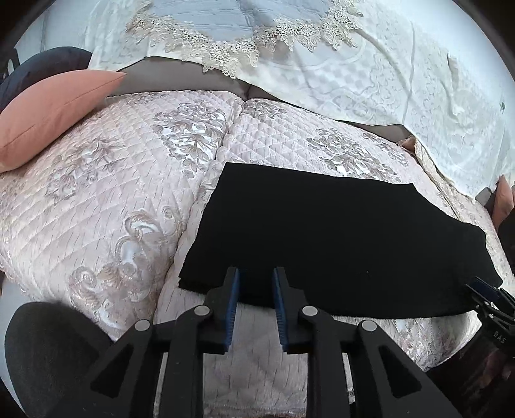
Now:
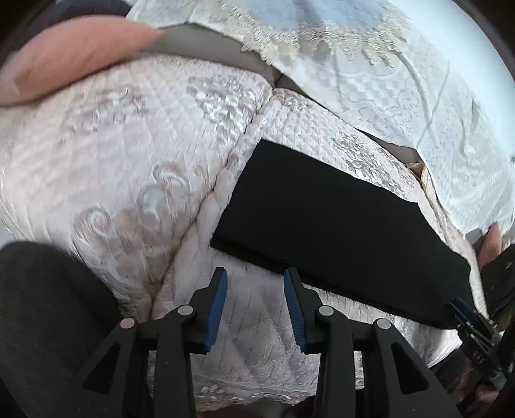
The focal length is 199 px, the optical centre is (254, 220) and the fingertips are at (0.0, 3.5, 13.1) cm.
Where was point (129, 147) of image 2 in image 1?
[102, 205]
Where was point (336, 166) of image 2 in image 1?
[313, 169]
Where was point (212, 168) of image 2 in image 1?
[183, 205]
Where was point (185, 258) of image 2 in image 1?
[164, 299]
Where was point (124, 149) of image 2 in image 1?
[98, 208]
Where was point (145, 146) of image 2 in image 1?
[116, 201]
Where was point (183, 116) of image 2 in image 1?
[149, 160]
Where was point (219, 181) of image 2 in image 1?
[190, 217]
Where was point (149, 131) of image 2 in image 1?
[118, 184]
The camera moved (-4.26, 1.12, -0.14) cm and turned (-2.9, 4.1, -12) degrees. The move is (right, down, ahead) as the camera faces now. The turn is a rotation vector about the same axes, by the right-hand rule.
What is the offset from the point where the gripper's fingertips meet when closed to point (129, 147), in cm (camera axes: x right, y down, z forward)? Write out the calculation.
In image 1: (102, 205)
Lens distortion: too large to triangulate
Depth by eye ~ 14.8 cm
Right of the camera ~ -11.5 cm
Down from the camera ~ -6.8 cm
From the fingertips = (right, down, depth) - fingertips = (-11.5, -6.8, 14.8) - (0.0, 3.5, 13.1) = (-11.5, -10.3, 1.7) cm
If I closed now, would that point be between the fingertips? no
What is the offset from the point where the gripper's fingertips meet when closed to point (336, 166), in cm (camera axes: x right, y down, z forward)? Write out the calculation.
In image 1: (313, 169)
Lens distortion: too large to triangulate
Depth by eye ~ 26.9 cm
Right of the camera ~ 12.2 cm
Down from the camera ~ -8.1 cm
From the fingertips = (right, down, depth) - fingertips = (12.2, -8.1, 26.9) - (0.0, 3.5, 13.1) = (12.2, -11.6, 13.8) cm
If I closed now, would that point be between the fingertips? no
